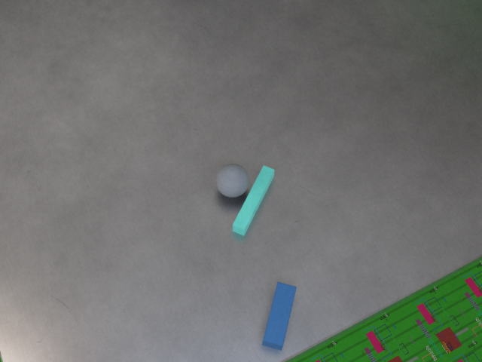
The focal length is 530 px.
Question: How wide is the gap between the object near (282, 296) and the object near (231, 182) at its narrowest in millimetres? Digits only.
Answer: 112

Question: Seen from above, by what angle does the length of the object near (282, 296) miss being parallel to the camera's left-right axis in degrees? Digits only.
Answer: 75

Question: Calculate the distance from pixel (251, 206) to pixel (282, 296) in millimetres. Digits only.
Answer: 110

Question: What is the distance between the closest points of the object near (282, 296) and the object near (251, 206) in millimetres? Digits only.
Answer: 70

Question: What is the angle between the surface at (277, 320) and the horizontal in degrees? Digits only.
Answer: 0

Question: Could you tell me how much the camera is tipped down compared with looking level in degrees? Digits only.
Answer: 60

